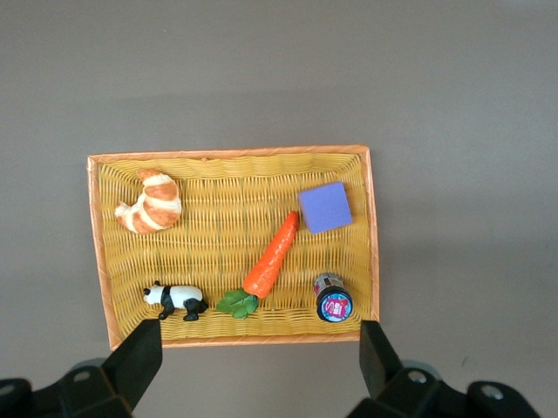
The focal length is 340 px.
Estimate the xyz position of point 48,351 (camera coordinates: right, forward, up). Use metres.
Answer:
(-0.383, 0.550, -0.228)

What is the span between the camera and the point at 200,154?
1.528 ft

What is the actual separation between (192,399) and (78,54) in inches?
22.88

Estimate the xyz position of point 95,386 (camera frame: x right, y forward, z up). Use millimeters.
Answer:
(-55, 99, -51)

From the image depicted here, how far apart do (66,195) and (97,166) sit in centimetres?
10.7

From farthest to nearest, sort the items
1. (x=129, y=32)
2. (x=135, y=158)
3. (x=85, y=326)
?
(x=85, y=326)
(x=129, y=32)
(x=135, y=158)

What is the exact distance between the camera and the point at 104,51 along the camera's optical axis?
51.3 cm

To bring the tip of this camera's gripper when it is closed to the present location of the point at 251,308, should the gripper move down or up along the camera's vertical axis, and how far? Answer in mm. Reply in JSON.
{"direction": "down", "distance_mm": 85}

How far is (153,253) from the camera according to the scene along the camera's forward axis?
53.5cm

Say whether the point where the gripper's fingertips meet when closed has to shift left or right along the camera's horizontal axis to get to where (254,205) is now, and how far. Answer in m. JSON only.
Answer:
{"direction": "left", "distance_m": 0.033}

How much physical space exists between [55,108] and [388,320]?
0.630 m

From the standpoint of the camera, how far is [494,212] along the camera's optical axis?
54.7 cm

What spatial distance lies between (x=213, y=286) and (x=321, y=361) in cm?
22.0

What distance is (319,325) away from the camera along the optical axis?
513 millimetres

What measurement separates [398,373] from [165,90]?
52.4cm

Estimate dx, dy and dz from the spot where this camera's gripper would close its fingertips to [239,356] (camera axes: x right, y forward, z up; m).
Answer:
(-0.060, 0.394, -0.177)

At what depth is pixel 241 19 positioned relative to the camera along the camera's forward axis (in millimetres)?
514

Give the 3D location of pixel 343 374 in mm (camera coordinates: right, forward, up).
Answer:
(104, 565, -273)

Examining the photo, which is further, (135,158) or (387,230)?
(387,230)

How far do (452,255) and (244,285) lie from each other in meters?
0.341

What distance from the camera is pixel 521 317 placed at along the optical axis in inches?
22.17

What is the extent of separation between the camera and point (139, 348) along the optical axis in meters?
0.128

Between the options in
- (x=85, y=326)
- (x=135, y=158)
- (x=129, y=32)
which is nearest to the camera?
(x=135, y=158)

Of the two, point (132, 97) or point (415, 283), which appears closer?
point (132, 97)

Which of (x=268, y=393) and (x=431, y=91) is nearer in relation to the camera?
(x=431, y=91)

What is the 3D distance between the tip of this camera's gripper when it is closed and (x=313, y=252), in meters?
0.377

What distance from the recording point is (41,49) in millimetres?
511
